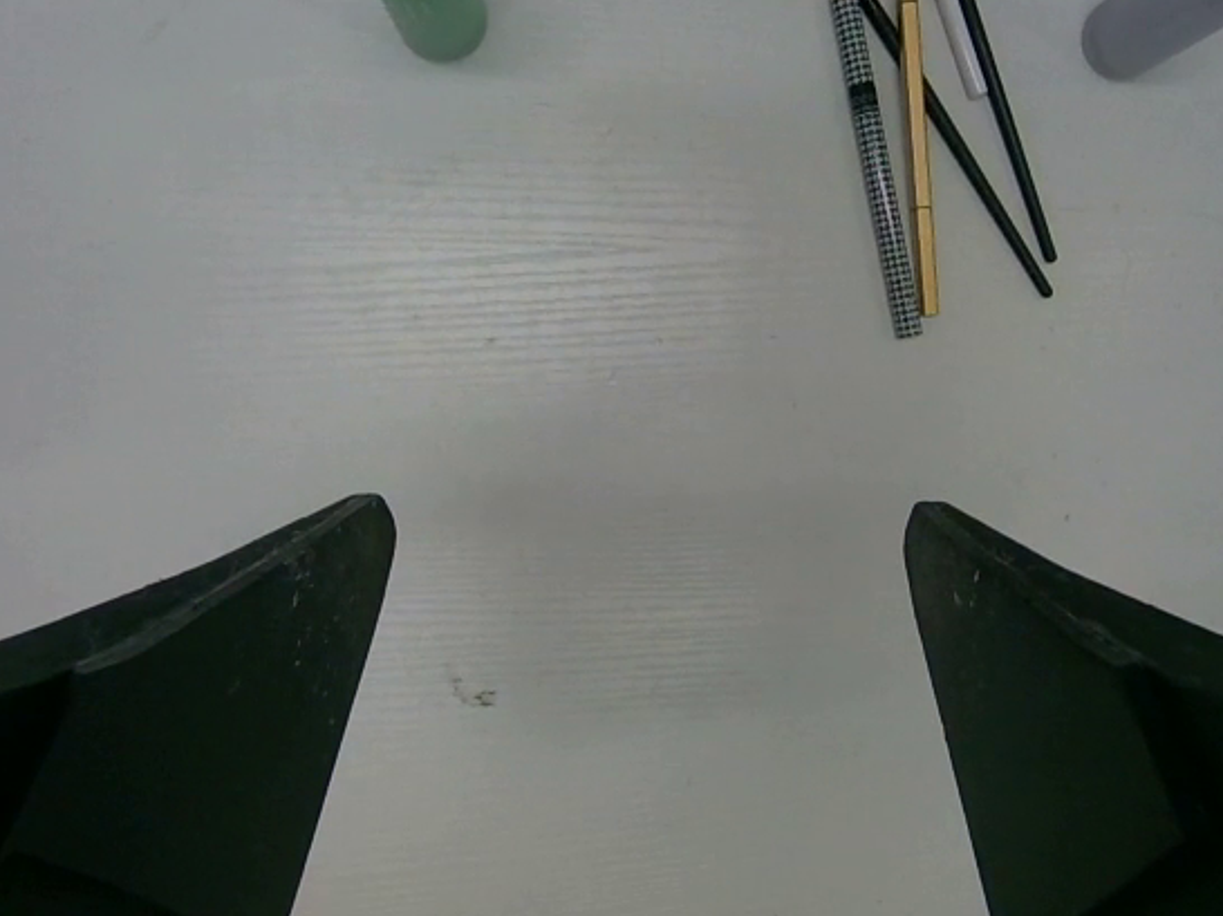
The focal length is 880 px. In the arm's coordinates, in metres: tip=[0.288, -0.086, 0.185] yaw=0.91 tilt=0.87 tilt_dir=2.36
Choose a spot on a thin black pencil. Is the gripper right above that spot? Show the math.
Thin black pencil: pixel (876, 14)
Spot straight below the gripper: (598, 452)
Offset right in the image ≈ 0.100 m
Offset up in the image ≈ 0.160 m
Image right, in the arm's axes = (cos(yaw), sin(yaw)) = (cos(0.91), sin(0.91)) = (0.614, 0.790)
Image up, in the arm's axes = (-sin(yaw), cos(yaw)) = (-0.790, 0.614)
Move = offset right × image right + offset up × image up = 0.100 × (0.614, 0.790) + 0.160 × (-0.790, 0.614) = (-0.065, 0.177) m
Goal = tip + move = (0.288, -0.086) + (-0.065, 0.177) = (0.223, 0.091) m
Distance to move = √((-0.065)² + 0.177²) = 0.189 m
Lined up (within 0.02 m)? 0.189 ≥ 0.02, so no
